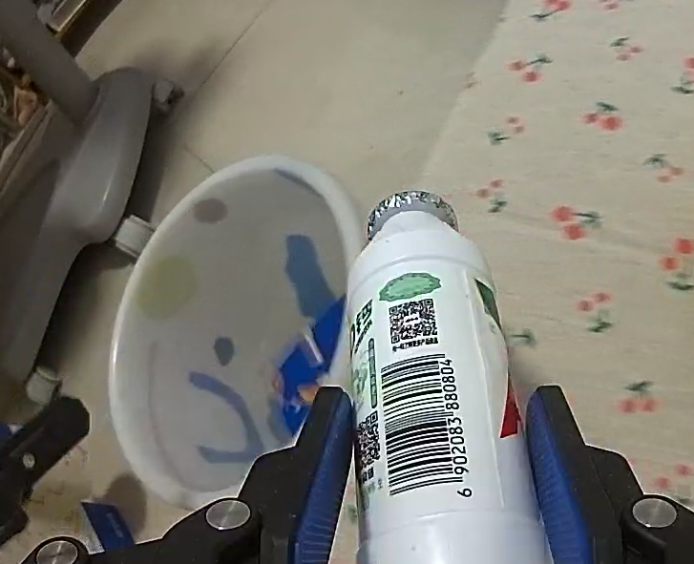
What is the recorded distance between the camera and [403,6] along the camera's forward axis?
2.485ft

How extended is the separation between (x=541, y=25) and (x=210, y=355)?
0.29m

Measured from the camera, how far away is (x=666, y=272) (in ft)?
0.57

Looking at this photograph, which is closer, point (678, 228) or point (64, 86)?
point (678, 228)

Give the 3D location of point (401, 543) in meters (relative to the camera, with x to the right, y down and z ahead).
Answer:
(0.008, 0.045, 0.095)

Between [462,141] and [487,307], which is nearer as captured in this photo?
[487,307]

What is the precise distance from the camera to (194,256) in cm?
36.3

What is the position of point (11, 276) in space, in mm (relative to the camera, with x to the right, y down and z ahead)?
(-603, -3, 930)

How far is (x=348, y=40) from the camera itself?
793 mm

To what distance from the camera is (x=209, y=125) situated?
0.91 metres

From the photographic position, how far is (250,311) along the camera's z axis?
1.350ft

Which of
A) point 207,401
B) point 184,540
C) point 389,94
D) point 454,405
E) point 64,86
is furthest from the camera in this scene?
point 64,86

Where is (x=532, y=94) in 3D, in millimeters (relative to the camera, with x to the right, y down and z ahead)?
(75, -78, 225)

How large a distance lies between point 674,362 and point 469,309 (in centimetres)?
9.1

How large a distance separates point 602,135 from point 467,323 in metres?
0.13

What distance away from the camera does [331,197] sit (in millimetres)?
269

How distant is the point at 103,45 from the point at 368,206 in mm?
1093

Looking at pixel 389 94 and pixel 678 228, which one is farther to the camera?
pixel 389 94

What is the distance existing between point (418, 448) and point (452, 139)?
165 mm

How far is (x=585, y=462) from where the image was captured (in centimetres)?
8.6

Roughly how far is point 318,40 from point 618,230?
2.443ft

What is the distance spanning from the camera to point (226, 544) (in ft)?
0.25

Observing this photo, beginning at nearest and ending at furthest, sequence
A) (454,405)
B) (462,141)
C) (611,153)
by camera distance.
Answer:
(454,405) → (611,153) → (462,141)
